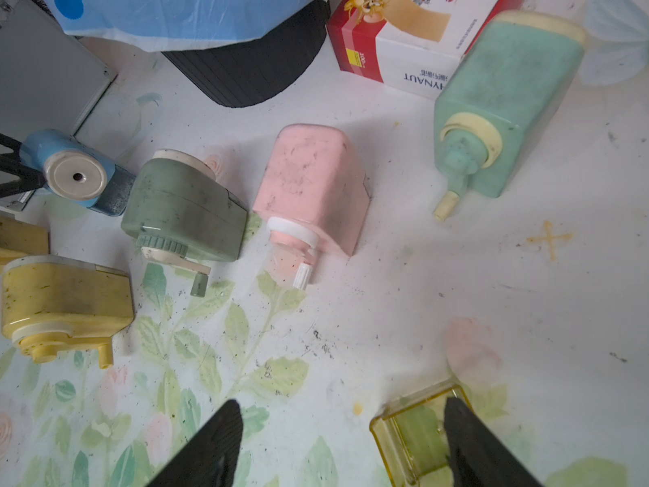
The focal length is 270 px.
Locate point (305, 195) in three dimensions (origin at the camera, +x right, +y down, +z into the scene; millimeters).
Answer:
(-11, -26, 163)

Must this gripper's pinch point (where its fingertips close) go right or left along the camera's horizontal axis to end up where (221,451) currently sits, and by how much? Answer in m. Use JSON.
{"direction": "left", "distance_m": 0.035}

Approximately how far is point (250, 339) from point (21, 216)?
44.6cm

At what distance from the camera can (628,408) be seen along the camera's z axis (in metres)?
0.14

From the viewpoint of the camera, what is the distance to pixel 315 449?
19.5cm

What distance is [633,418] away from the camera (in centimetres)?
13.7

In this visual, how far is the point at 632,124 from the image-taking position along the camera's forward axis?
175mm

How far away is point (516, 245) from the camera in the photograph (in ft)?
0.60

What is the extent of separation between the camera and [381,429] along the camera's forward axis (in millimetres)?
164

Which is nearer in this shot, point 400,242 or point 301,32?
point 400,242

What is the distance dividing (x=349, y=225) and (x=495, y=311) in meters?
0.11

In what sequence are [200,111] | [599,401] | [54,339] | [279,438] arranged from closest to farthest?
[599,401] → [279,438] → [54,339] → [200,111]

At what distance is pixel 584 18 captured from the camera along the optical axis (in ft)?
0.68

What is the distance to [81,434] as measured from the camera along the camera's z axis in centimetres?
28.3

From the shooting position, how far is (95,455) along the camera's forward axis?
0.27 m

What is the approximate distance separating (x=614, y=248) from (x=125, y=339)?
42.2 cm

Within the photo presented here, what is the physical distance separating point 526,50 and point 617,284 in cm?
14.0

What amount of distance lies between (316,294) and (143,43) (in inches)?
9.46

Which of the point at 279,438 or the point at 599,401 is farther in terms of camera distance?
the point at 279,438

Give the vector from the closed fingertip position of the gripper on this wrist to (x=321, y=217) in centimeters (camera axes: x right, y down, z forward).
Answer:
(-0.8, -6.8, 6.9)

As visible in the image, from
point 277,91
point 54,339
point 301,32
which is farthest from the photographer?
point 277,91

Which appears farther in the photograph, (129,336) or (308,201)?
(129,336)

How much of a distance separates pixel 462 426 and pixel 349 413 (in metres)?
0.14

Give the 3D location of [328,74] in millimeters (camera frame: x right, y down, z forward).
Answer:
(5, -163, 290)

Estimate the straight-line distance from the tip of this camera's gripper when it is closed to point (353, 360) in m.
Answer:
0.11

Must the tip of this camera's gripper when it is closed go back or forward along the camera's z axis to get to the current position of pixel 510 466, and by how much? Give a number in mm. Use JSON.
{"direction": "back", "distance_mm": 33}

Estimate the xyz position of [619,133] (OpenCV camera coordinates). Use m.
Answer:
(0.202, -0.070, 0.177)
